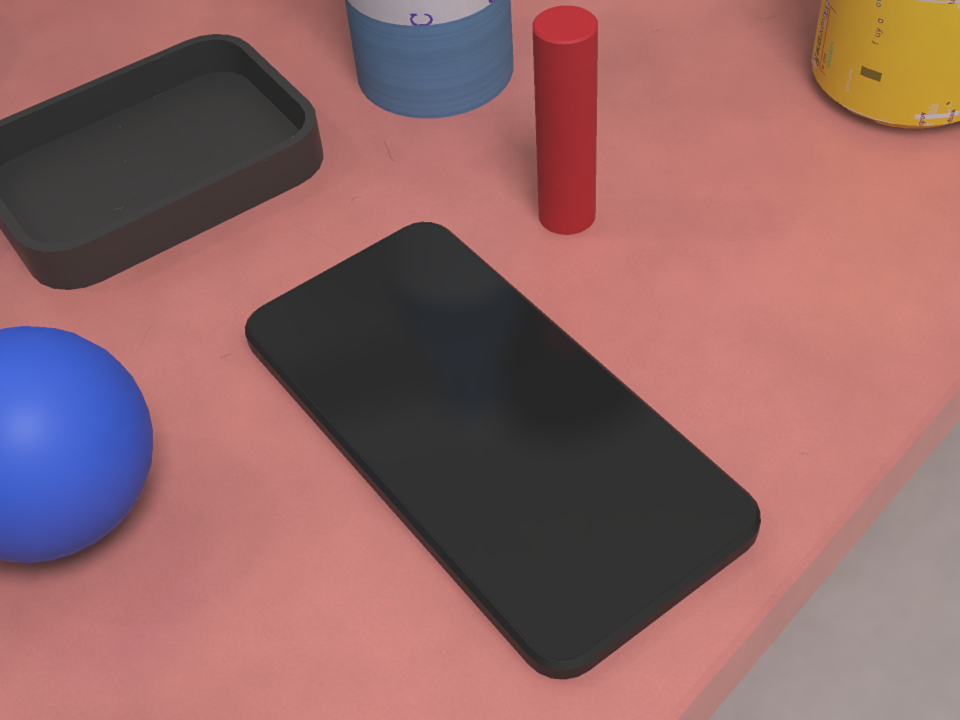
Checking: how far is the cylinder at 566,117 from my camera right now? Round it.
Maybe 0.38 m.

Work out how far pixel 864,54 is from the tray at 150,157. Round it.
Roughly 0.25 m.

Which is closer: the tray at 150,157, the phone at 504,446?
The phone is closer to the camera.

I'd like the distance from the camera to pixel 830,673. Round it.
It's 1.10 m away.

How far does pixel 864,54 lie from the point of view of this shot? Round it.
The depth is 0.42 m.

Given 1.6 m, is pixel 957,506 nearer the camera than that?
Yes

